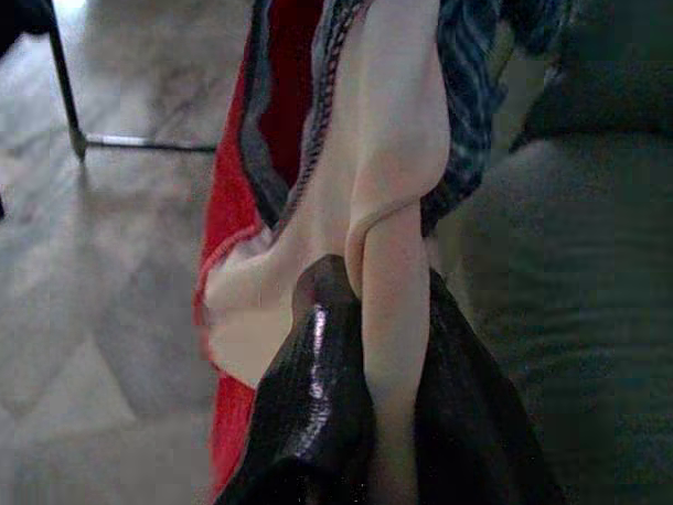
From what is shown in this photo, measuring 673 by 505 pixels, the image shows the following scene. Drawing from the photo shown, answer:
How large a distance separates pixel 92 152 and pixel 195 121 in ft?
0.676

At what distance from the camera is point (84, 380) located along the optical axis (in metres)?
0.622

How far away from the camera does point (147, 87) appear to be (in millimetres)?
942

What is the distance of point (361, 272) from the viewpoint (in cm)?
6.9

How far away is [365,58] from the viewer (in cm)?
8.0

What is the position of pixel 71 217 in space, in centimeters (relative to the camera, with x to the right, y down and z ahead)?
(-46.7, -6.1, 77.6)

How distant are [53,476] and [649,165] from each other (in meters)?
0.740

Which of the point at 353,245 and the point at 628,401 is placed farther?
the point at 628,401

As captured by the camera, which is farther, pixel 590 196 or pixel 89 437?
pixel 89 437

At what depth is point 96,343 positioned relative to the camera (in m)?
0.655

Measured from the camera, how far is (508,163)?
451 millimetres

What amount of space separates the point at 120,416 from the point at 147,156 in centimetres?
49.0

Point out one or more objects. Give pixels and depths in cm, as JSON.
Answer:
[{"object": "cream fabric", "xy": [393, 156], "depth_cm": 6.9}]

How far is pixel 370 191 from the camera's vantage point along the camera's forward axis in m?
0.068

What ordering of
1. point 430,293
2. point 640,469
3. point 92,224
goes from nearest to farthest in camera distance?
1. point 430,293
2. point 640,469
3. point 92,224

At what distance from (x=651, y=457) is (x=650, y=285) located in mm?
120

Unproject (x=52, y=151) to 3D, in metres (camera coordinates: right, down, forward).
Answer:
(-0.540, -0.192, 0.837)

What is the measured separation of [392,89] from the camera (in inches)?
2.91
